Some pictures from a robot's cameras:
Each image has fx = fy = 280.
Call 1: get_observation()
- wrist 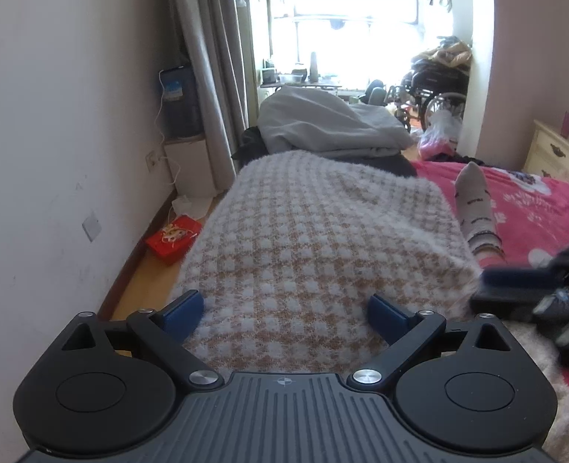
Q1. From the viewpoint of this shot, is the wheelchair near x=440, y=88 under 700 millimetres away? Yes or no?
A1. No

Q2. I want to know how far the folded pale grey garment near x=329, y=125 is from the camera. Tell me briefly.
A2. Roughly 404 millimetres from the viewpoint.

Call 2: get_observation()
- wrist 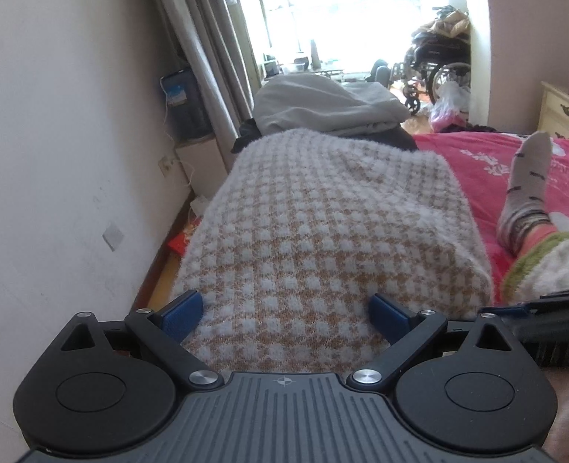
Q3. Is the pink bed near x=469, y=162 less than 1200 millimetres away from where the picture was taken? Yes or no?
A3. Yes

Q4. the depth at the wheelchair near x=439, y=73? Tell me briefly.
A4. 1553 millimetres, roughly.

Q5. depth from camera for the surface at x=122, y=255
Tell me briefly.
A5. Close to 926 millimetres.

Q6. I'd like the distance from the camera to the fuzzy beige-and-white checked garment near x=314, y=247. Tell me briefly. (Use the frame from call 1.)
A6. Its depth is about 156 millimetres.

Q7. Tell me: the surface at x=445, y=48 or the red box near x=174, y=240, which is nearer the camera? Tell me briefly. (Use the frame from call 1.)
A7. The red box near x=174, y=240 sits closer.

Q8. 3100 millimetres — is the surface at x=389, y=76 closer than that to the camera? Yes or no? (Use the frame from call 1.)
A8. Yes

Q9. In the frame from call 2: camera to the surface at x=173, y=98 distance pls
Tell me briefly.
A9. Depth: 1110 millimetres.

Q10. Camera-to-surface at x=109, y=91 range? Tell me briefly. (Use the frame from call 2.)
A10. Approximately 814 millimetres.

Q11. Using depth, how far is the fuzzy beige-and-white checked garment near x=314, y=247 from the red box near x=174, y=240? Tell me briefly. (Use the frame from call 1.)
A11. They're about 1049 millimetres apart.

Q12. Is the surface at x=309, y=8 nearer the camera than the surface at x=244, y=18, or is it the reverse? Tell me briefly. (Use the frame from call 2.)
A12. That's the surface at x=244, y=18.

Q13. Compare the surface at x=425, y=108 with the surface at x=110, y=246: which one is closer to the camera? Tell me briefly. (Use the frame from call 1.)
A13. The surface at x=110, y=246 is the nearer one.

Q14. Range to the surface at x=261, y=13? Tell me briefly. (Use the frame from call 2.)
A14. Maybe 1676 millimetres.

